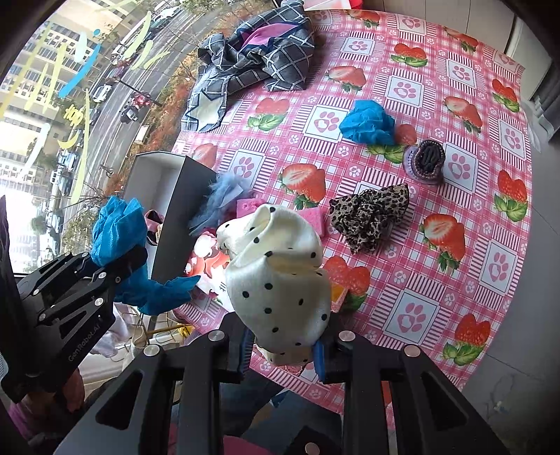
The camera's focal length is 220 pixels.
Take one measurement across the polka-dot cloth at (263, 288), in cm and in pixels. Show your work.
True size ~ 3.9 cm
Endpoints: (229, 297), (326, 274)
Size in pixels = sqrt((326 - 229)**2 + (297 - 274)**2) = 100 px
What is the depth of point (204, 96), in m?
0.399
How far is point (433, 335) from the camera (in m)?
0.244
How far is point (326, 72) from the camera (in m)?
0.343
